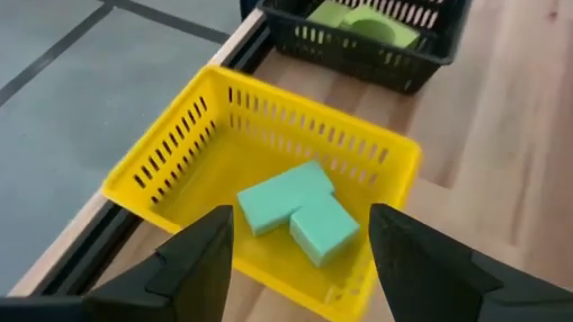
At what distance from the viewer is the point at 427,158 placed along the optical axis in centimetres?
28.0

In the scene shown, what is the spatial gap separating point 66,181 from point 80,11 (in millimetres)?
990

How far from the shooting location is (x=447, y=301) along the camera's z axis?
69 millimetres

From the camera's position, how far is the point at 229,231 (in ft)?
0.302

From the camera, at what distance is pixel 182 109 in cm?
23.8

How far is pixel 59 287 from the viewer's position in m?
0.220

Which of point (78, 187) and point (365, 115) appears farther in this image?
point (78, 187)

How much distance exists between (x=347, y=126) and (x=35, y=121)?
1.512 meters

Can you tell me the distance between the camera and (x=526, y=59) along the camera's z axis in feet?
1.104

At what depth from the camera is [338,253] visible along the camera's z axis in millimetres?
235

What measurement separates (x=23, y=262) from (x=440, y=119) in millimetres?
1238

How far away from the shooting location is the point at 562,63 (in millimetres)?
334

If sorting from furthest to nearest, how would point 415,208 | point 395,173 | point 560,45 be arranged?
point 560,45, point 415,208, point 395,173

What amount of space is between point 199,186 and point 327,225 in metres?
0.099

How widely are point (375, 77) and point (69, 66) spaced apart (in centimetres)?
160.2

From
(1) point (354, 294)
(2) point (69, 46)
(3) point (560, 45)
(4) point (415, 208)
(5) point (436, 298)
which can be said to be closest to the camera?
(5) point (436, 298)

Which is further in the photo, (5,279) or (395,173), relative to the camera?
(5,279)

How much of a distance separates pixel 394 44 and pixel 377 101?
0.162 feet

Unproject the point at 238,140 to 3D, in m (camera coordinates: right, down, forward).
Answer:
(-0.038, -0.016, 0.283)

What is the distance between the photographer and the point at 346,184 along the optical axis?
265 mm

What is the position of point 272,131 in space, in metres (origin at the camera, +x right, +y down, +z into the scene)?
(-0.010, -0.022, 0.266)

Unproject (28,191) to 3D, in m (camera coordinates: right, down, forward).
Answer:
(-0.872, 0.105, 1.189)

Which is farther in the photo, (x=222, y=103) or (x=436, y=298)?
(x=222, y=103)
